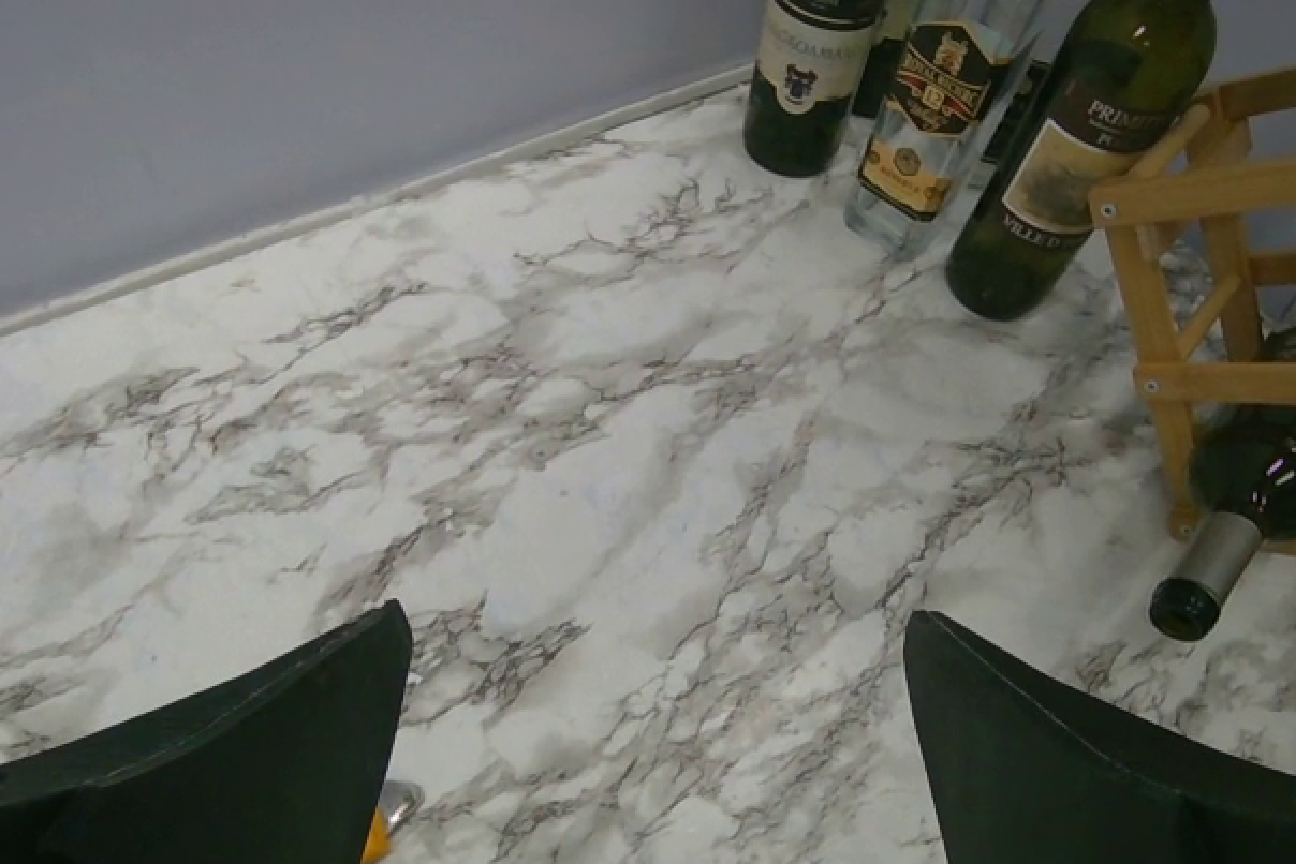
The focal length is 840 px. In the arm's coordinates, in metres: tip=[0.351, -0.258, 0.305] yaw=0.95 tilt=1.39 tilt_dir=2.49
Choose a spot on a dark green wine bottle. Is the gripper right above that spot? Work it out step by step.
Dark green wine bottle: at (1131, 63)
Spot straight below the gripper: (597, 861)
Gap right in the image: about 0.245 m
Gap up in the image: about 0.356 m
Image right, in the arm's axes = (cos(yaw), sin(yaw)) = (cos(0.95), sin(0.95)) = (0.582, 0.813)
Image up, in the arm's axes = (-sin(yaw), cos(yaw)) = (-0.813, 0.582)
Move = gap right * image right + gap up * image up = 0.245 * (0.582, 0.813) + 0.356 * (-0.813, 0.582) = (-0.147, 0.406) m
Target = tip + move = (0.351, -0.258) + (-0.147, 0.406) = (0.204, 0.148) m
Length of the move = sqrt((-0.147)^2 + 0.406^2) = 0.432 m
Lined up (within 0.02 m)? 0.432 >= 0.02, so no
